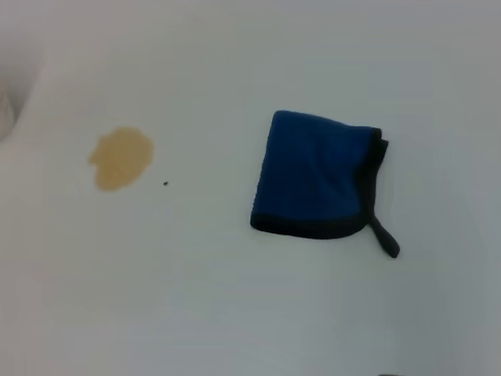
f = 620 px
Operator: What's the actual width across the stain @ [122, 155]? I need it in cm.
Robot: 5.5 centimetres.
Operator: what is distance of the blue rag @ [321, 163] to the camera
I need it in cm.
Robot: 56.0 centimetres.
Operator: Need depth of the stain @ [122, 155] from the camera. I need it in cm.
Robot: 57.7 centimetres.
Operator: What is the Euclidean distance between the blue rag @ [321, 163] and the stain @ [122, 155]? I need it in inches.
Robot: 7.3 inches.
